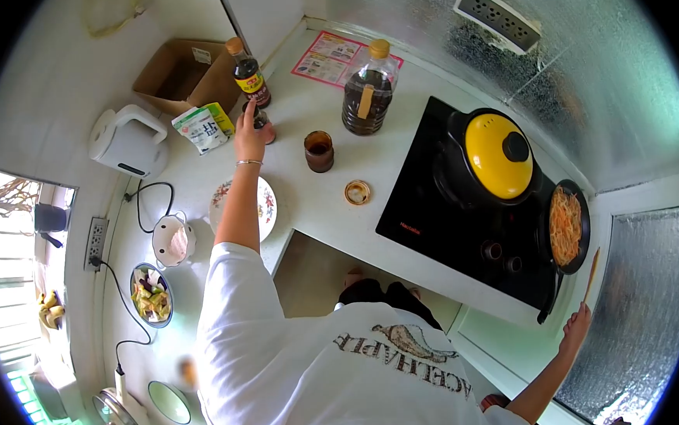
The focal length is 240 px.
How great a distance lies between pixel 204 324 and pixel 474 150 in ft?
1.66

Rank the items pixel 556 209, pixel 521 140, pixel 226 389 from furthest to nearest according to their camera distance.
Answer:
pixel 556 209, pixel 521 140, pixel 226 389

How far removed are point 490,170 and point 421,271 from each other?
11.09 inches

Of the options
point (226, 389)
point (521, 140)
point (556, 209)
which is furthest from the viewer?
point (556, 209)

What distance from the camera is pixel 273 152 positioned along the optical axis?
0.57 m

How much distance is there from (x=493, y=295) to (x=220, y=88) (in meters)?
0.90

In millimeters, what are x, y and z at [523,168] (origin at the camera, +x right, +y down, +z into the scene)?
(379, -94, 379)

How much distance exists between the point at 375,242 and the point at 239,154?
35.2cm

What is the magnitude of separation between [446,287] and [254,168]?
0.52m

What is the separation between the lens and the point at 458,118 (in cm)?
39.5

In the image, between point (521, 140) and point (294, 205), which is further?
point (294, 205)

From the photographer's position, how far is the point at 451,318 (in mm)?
1226

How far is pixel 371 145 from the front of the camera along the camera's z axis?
56.9cm

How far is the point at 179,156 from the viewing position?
22.09 inches

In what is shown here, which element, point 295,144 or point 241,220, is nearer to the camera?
point 241,220

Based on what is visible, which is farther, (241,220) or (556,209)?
(556,209)

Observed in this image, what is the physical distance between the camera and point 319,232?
546 mm

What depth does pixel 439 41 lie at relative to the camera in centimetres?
48.7

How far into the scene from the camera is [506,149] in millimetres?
340

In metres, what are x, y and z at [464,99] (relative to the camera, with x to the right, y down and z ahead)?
(0.380, -0.345, 0.597)

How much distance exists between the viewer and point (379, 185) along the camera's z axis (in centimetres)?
55.4

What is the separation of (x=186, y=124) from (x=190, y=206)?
0.22 meters

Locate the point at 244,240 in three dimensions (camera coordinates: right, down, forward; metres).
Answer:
(-0.148, 0.043, 0.350)
